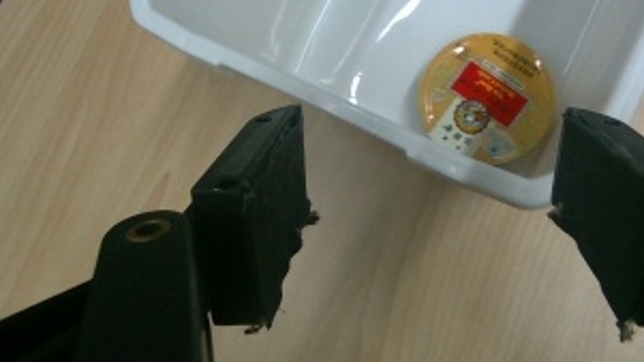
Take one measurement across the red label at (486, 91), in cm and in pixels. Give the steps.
Real span: about 3.5 cm
Edges: (460, 74), (516, 112)
Span in pixels = sqrt((516 - 460)^2 + (112 - 74)^2) = 68 px
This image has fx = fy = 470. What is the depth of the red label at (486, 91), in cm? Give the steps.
Distance = focal length * real span / span in pixels = 470 * 3.5 / 68 = 24.2 cm
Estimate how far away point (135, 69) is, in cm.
31.4
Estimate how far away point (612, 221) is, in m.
0.083
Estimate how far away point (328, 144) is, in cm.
28.0
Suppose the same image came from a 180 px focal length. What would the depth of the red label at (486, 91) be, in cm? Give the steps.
Distance = focal length * real span / span in pixels = 180 * 3.5 / 68 = 9.3 cm
